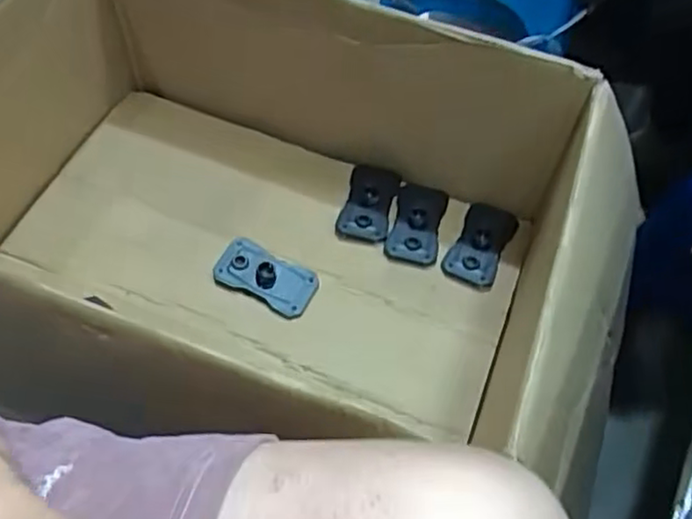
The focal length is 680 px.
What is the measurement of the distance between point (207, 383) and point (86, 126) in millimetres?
590

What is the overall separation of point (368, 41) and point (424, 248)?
0.238 meters

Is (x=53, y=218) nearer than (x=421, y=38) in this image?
No

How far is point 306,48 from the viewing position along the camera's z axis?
773mm

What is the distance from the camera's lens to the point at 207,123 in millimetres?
913

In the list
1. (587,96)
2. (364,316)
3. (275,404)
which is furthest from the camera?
(364,316)

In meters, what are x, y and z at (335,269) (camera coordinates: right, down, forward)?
(-0.012, 0.011, 0.778)

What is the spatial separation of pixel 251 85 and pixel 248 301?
28.5 centimetres

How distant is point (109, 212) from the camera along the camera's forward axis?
81.7 centimetres

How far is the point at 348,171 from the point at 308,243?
0.131 meters

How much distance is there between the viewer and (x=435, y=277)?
0.776 m

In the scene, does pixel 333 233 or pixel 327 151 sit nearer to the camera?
pixel 333 233

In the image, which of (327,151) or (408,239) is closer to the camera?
(408,239)

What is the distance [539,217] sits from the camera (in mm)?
805

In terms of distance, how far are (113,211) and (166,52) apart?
0.210 m

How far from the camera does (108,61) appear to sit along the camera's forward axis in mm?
872

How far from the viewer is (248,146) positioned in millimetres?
890

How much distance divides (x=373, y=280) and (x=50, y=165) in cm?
48.9

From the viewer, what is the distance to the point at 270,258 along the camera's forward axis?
77.2 cm

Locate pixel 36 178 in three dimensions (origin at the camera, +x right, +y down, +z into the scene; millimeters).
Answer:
(-424, -111, 931)

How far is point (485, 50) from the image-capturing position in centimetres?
65.3

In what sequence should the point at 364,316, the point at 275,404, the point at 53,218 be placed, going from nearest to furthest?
1. the point at 275,404
2. the point at 364,316
3. the point at 53,218

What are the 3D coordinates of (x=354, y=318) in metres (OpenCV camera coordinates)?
(0.009, 0.064, 0.740)
